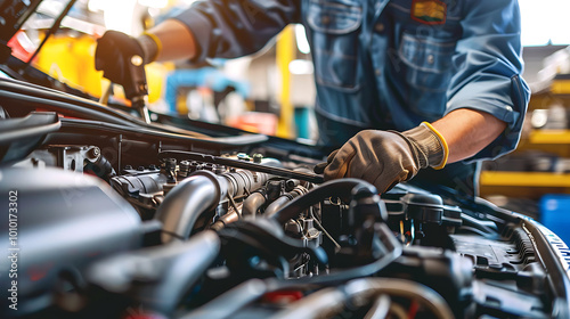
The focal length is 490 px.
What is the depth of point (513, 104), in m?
0.984
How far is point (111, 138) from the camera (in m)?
0.714
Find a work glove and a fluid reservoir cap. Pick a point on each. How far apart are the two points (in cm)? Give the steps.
Work glove: pixel (387, 156), depth: about 73.0 cm
Fluid reservoir cap: pixel (423, 207), depth: about 69.7 cm
Offset across the image: about 8.7 cm
Depth offset = 73.0 - 69.7 = 3.3 cm
Total distance = sqrt(offset across the image^2 + depth offset^2) = sqrt(8.7^2 + 3.3^2) = 9.3 cm
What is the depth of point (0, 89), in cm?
58.1
